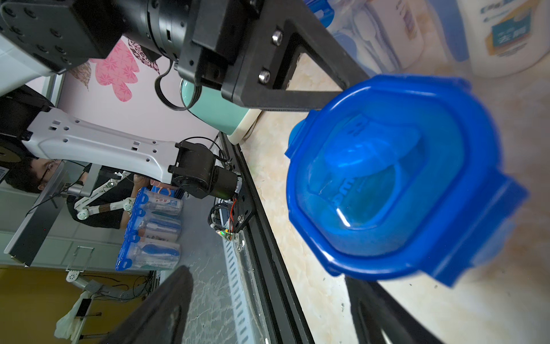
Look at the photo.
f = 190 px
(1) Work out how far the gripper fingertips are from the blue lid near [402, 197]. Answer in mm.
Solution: 67
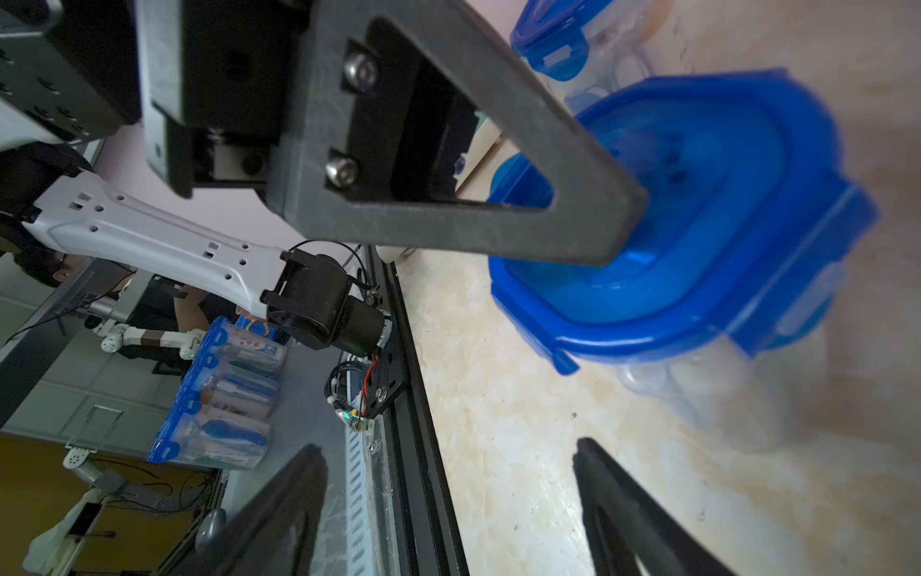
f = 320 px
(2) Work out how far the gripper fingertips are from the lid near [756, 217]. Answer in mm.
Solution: 93
